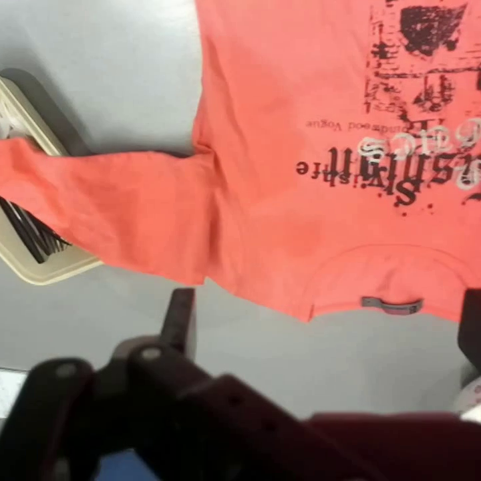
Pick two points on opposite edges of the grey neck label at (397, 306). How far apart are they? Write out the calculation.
Actual size ≈ 6.4 cm
Endpoints: (361, 304), (422, 308)
Size in pixels = √((422 - 361)² + (308 - 304)²) = 61 px
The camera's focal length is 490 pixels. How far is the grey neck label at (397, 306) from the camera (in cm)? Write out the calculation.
Distance = focal length · actual size / size in pixels = 490 · 6.4 / 61 = 51.4 cm
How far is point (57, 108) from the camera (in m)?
0.480
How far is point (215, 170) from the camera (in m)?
0.480
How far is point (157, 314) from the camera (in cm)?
64.4
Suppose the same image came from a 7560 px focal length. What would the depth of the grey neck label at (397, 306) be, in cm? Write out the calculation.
Distance = focal length · actual size / size in pixels = 7560 · 6.4 / 61 = 793.2 cm
